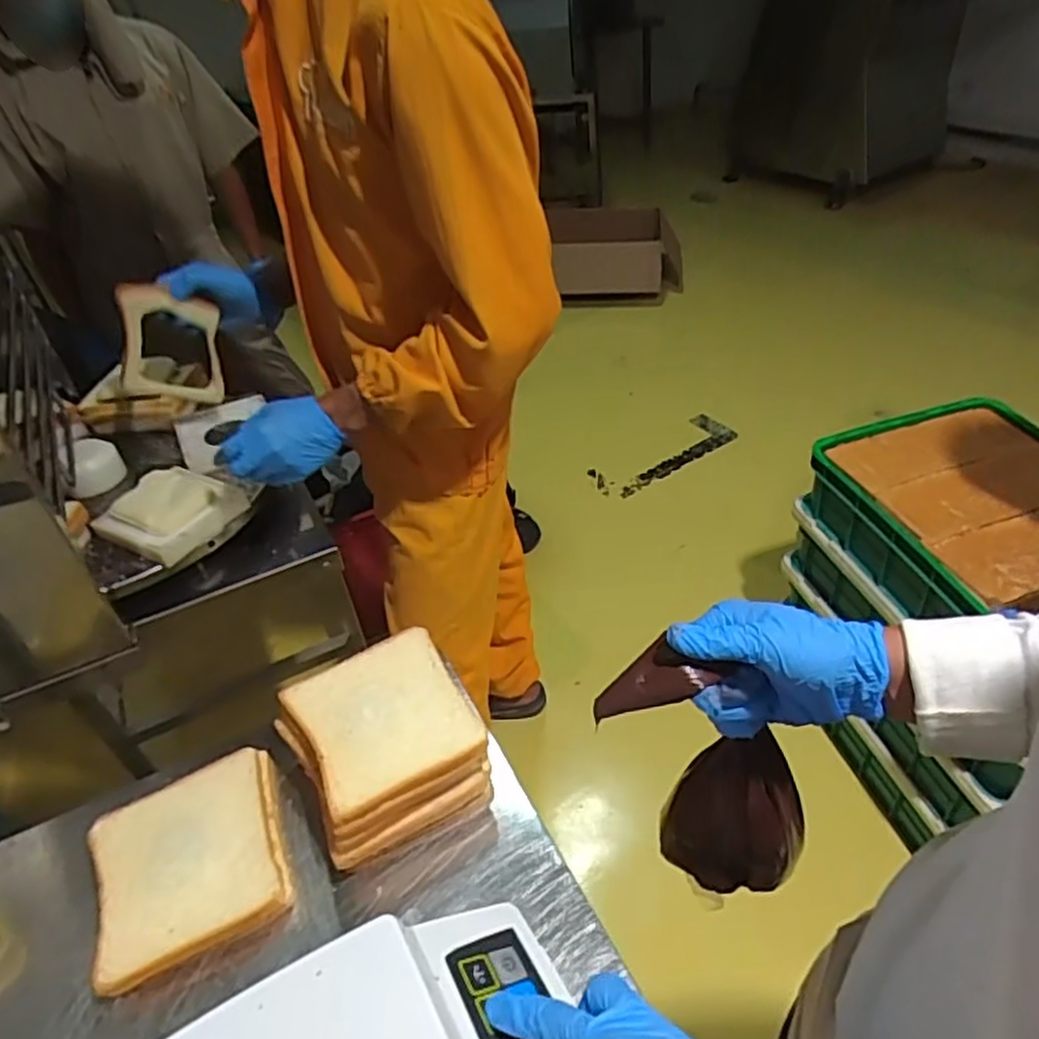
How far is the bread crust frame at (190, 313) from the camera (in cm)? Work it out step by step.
Opposite edges: (159, 284), (159, 396)
Physical size ≈ 15.2 cm
Size in pixels = 396 − 284 = 112 px
Focal length ≈ 720 px
Depth = focal length × physical size ÷ size in pixels = 720 × 15.2 ÷ 112 = 97.7 cm
